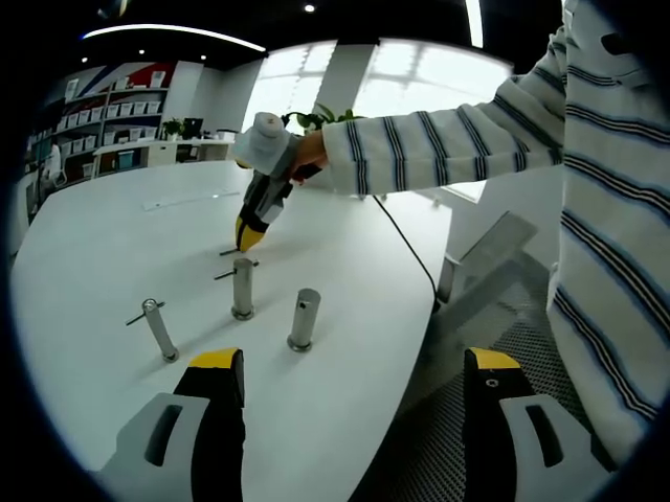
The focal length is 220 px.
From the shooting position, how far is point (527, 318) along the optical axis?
17.6cm

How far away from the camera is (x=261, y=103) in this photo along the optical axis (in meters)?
3.08

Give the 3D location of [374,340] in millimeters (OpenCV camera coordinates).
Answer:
(28, 98, 243)

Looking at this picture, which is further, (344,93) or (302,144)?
(344,93)

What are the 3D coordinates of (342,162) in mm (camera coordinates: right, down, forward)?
(-8, -110, 246)

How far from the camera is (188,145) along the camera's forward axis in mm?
2684

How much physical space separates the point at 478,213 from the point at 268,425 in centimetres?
246.6

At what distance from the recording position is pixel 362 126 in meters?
0.24

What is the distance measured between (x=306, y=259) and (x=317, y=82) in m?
3.39

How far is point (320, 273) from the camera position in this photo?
1.101 feet

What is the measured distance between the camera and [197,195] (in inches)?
18.70

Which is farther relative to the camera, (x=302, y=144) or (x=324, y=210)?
(x=324, y=210)

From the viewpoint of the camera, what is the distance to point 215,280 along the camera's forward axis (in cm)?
24.5

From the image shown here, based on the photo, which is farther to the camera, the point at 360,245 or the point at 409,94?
the point at 409,94

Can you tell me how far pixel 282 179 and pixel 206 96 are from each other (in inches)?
231.94

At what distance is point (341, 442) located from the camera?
0.13m

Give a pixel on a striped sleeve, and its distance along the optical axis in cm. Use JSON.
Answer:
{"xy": [440, 137], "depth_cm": 22.3}

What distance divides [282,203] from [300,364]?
198mm
